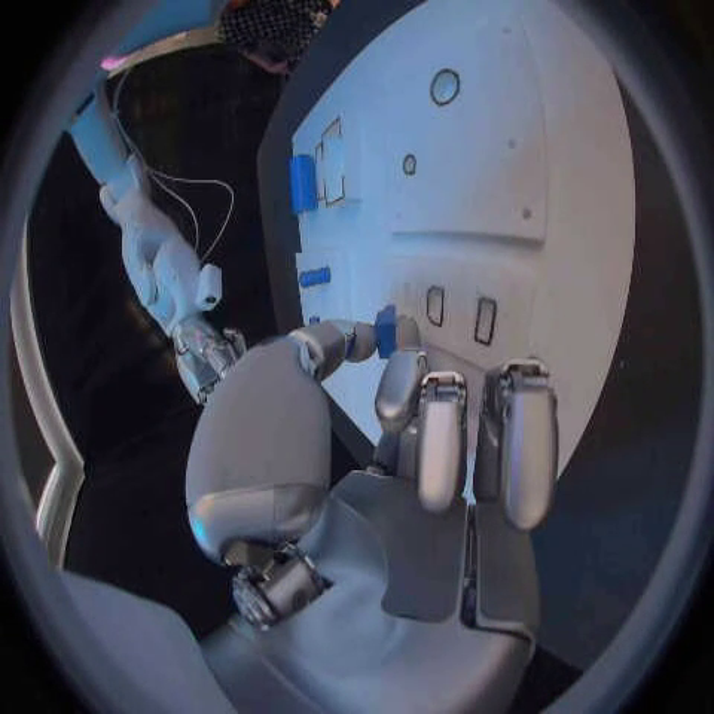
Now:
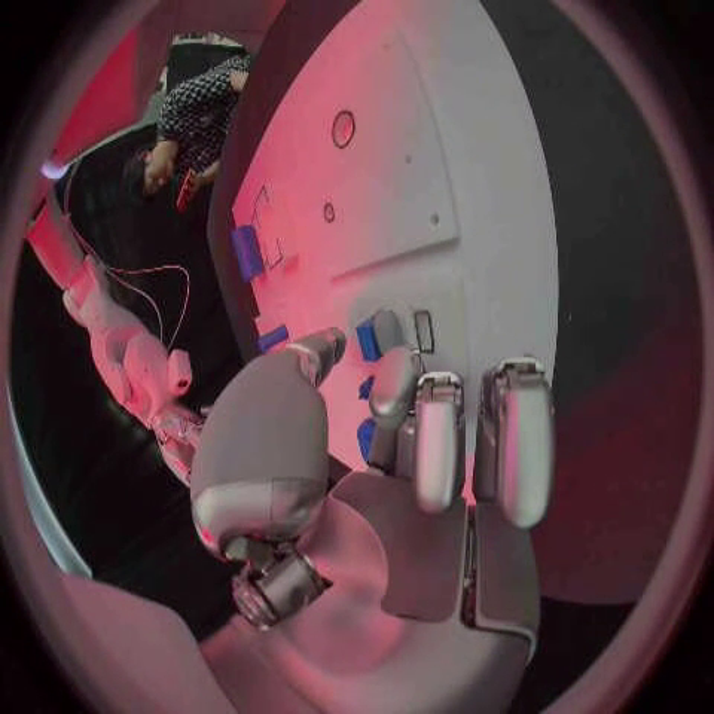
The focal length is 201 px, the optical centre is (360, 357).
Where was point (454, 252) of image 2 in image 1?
[536, 253]
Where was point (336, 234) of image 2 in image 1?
[413, 189]
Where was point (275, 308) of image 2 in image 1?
[322, 248]
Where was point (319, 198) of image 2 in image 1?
[400, 147]
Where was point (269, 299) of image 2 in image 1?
[317, 237]
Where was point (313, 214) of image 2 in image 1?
[389, 162]
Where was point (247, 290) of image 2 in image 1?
[293, 223]
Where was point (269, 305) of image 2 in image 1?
[316, 243]
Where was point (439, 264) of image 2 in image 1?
[518, 260]
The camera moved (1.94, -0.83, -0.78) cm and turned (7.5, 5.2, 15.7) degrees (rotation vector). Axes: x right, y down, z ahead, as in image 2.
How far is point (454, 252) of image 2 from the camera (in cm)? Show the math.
Same point in image 1: (536, 253)
Lens distortion: too large to triangulate
Depth ~ 9.8 cm
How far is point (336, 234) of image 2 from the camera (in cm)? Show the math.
Same point in image 1: (413, 189)
Lens distortion: too large to triangulate
Depth ~ 14.2 cm
